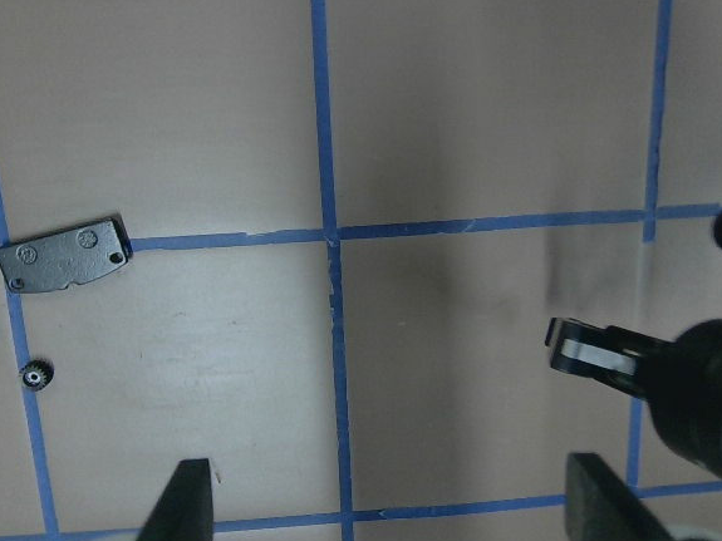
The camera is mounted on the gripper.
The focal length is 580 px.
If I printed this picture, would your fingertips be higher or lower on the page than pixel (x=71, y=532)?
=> The fingertips are higher in the picture.
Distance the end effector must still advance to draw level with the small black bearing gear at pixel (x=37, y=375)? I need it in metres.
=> Approx. 0.274 metres.
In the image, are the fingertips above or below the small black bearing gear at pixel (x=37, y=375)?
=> In the image, the fingertips are below the small black bearing gear at pixel (x=37, y=375).
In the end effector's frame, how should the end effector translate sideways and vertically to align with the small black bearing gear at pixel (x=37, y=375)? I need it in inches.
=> It's 9.6 inches left and 2.5 inches down in the gripper's frame.
